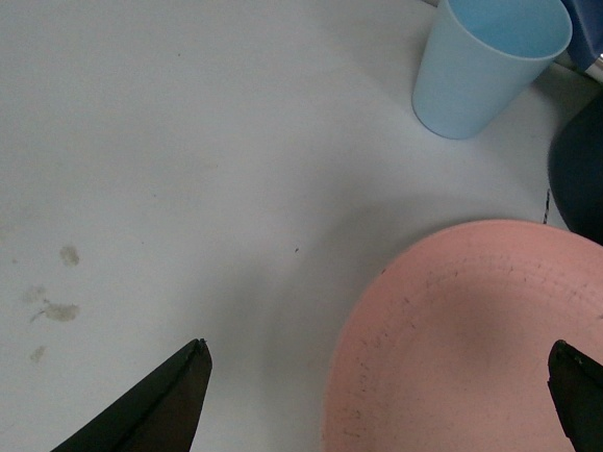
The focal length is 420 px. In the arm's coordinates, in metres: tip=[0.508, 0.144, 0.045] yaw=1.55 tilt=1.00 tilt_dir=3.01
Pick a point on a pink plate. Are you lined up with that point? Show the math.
Pink plate: pixel (441, 411)
Spot straight below the gripper: (303, 407)
Gap right in the picture ≈ 0.072 m
Gap up in the picture ≈ -0.001 m
Picture right, in the arm's axes = (cos(yaw), sin(yaw)) = (cos(1.55), sin(1.55)) = (0.021, 1.000)
Picture up, in the arm's axes = (-sin(yaw), cos(yaw)) = (-1.000, 0.021)
Move = gap right × picture right + gap up × picture up = 0.072 × (0.021, 1.000) + (-0.001) × (-1.000, 0.021) = (0.003, 0.072) m
Goal = tip + move = (0.508, 0.144) + (0.003, 0.072) = (0.511, 0.216) m
Distance to move = √(0.003² + 0.072²) = 0.072 m
Lined up (within 0.02 m)? 0.072 ≥ 0.02, so no
